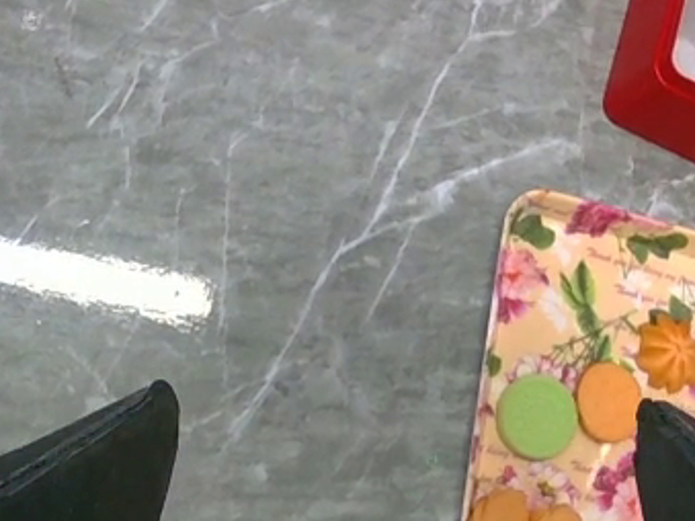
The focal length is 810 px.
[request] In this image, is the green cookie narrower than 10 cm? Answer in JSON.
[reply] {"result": true}
